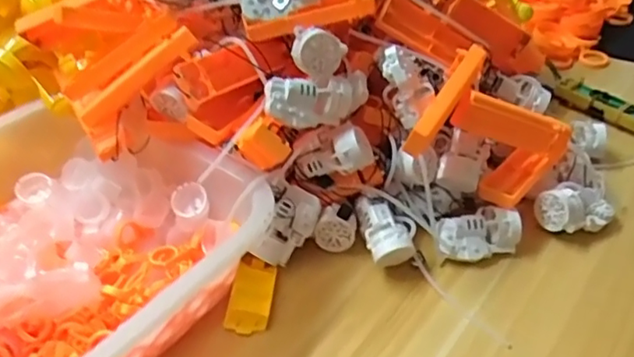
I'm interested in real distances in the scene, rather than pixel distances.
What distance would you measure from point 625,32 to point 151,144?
2.280 ft

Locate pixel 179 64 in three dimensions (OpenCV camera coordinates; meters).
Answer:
(-0.106, -0.088, 0.444)

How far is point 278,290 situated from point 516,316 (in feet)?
0.626

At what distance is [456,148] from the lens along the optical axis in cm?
50.7

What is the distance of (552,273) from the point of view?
0.487m

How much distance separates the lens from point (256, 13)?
0.468 meters

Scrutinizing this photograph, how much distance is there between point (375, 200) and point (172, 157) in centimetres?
18.1

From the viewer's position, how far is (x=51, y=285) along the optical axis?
1.274 feet

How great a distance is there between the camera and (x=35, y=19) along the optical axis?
1.709 feet

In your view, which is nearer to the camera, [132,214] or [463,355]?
[463,355]

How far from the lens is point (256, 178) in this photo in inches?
17.83

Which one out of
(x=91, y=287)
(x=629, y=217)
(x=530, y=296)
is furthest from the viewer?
(x=629, y=217)

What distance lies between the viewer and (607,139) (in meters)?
0.581

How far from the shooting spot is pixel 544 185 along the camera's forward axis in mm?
543

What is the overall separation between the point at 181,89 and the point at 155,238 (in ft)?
0.445

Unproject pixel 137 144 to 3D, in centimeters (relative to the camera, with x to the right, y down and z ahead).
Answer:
(-16.0, -3.0, 51.4)

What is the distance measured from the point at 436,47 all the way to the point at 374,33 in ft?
0.189

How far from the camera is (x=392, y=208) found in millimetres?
488

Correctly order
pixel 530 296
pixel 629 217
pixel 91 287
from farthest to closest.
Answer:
pixel 629 217 → pixel 530 296 → pixel 91 287

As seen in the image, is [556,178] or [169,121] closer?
[169,121]

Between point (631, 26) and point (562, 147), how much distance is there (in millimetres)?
424

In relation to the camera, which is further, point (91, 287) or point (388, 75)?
point (388, 75)

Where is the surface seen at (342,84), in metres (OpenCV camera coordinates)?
(0.020, -0.076, 0.465)
